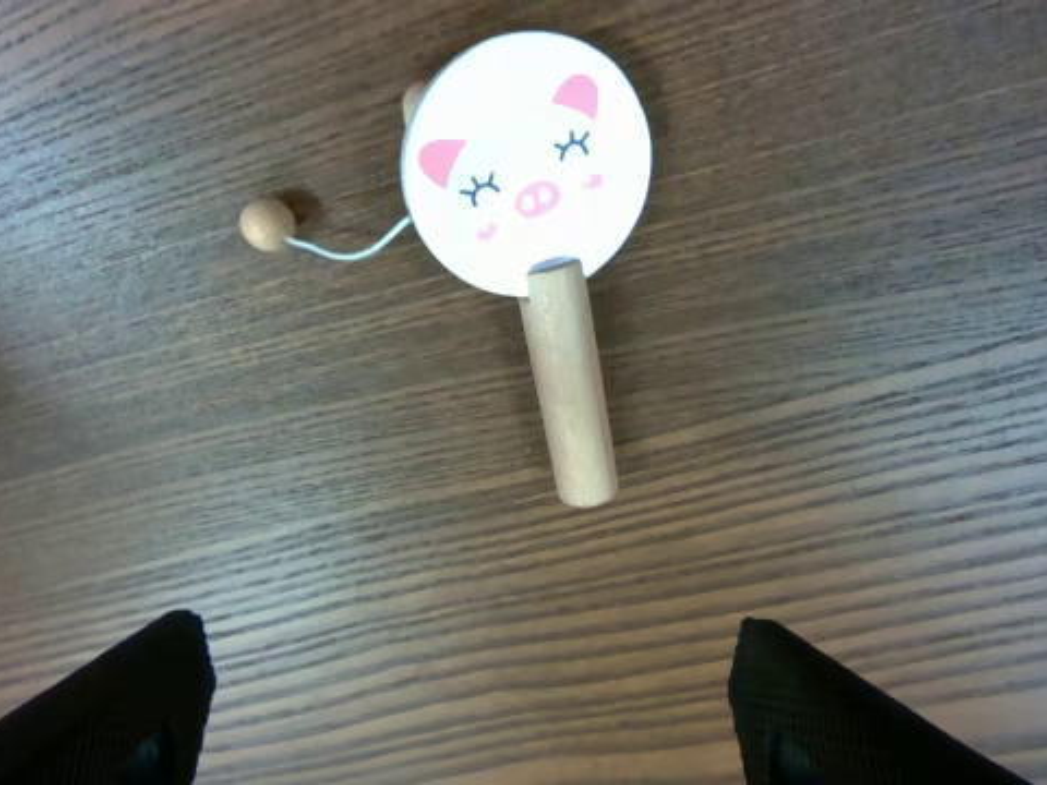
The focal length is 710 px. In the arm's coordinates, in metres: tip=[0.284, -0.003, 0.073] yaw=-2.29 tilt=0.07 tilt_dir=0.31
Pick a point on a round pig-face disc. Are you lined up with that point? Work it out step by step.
Round pig-face disc: at (526, 145)
Spot straight below the gripper: (492, 398)
Error right in the picture ≈ 0.007 m
Error up in the picture ≈ 0.060 m
Picture right, in the arm's axes = (cos(yaw), sin(yaw)) = (cos(-2.29), sin(-2.29)) = (-0.659, -0.752)
Picture up, in the arm's axes = (-sin(yaw), cos(yaw)) = (0.752, -0.659)
Move = error right * picture right + error up * picture up = 0.007 * (-0.659, -0.752) + 0.060 * (0.752, -0.659) = (0.041, -0.045) m
New position = tip + move = (0.284, -0.003) + (0.041, -0.045) = (0.325, -0.048) m
Length of the move = sqrt(0.041^2 + (-0.045)^2) = 0.061 m
Lined up (within 0.02 m)? 0.061 >= 0.02, so no
